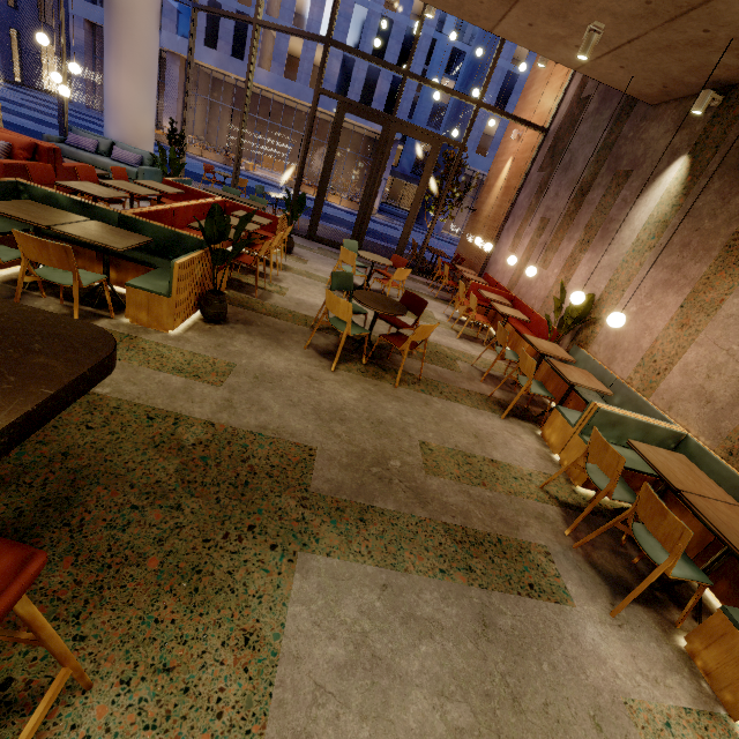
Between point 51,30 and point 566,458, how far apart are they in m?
50.6

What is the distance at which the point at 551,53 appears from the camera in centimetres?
572

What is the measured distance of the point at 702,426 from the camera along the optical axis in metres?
4.04

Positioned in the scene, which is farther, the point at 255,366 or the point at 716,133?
the point at 716,133

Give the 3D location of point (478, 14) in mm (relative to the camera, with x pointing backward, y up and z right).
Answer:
(-5367, 5158, 1585)

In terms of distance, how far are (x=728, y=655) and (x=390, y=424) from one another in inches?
112

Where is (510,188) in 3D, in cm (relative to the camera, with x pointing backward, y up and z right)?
(-1116, 546, 427)

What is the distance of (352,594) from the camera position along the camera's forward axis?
7.16 ft

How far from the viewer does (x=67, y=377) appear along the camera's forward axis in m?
1.28

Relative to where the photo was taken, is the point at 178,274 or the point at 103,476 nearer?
the point at 103,476

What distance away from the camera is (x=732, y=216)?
4367mm

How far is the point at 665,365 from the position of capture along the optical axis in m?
4.67

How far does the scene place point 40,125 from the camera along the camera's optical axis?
16.2 meters

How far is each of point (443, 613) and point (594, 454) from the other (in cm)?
199

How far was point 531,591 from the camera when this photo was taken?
102 inches

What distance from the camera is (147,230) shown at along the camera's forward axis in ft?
15.0

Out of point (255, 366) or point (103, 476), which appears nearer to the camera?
point (103, 476)

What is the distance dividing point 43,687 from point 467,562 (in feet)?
7.59

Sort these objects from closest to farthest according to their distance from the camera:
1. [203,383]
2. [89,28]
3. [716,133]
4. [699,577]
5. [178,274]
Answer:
[699,577] < [203,383] < [178,274] < [716,133] < [89,28]

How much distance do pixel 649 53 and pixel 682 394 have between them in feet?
14.5

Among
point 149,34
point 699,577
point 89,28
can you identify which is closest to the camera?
point 699,577

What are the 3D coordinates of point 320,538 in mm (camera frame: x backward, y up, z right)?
(-2434, -1114, -323)

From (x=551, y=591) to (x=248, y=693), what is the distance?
2.11m
